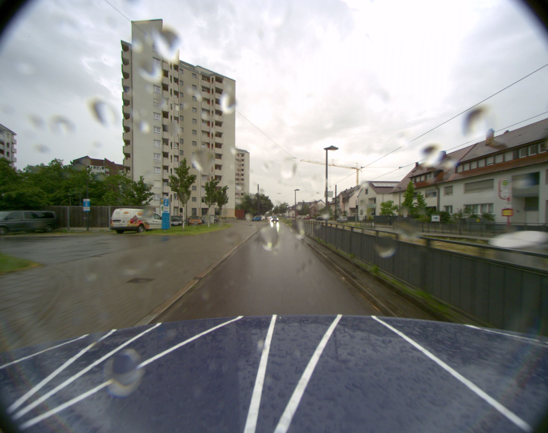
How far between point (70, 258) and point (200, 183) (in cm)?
4202

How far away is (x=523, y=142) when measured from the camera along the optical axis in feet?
69.8

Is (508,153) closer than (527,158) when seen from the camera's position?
No

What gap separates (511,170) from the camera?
20.1 metres

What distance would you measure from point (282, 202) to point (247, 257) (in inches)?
2522

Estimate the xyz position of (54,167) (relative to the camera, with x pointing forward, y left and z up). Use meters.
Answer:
(44.09, 50.45, 11.67)

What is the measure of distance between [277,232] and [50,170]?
6295 cm

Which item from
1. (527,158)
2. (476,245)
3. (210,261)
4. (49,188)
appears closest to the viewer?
(210,261)

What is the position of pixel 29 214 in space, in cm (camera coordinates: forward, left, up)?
(1595, 2035, 38)

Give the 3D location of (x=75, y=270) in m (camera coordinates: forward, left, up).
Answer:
(5.46, 5.66, -1.47)

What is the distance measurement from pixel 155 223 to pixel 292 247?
12306 millimetres

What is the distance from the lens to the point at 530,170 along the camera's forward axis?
61.0 feet

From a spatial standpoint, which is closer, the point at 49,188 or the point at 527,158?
the point at 527,158

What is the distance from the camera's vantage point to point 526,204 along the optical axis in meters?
20.0

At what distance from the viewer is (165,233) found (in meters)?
14.2

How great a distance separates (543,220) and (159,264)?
30.7m

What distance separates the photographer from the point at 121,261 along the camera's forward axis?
6.65 metres

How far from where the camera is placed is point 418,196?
97.0 feet

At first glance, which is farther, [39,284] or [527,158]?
[527,158]

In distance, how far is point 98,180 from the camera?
103 feet

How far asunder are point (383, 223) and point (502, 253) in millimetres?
37121

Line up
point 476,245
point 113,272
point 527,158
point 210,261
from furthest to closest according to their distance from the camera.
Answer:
1. point 527,158
2. point 476,245
3. point 210,261
4. point 113,272

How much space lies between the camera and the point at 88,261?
21.2 ft
